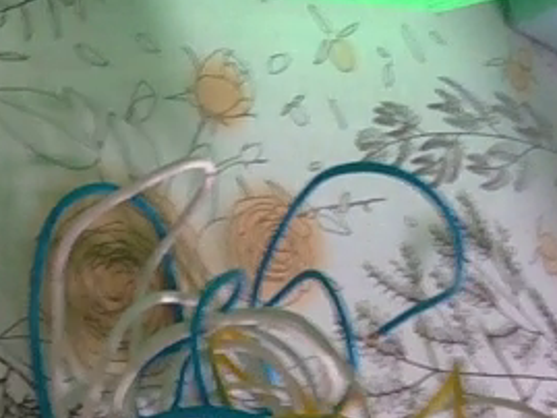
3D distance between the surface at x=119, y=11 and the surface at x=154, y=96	0.020 m.
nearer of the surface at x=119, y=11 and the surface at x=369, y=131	The surface at x=119, y=11.
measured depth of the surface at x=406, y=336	0.210 m.
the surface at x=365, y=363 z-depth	0.197 m.
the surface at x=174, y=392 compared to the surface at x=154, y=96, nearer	The surface at x=174, y=392.
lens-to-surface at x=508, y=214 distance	0.257 m.
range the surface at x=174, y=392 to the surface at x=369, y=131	0.101 m.
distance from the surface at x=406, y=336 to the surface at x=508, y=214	0.068 m.
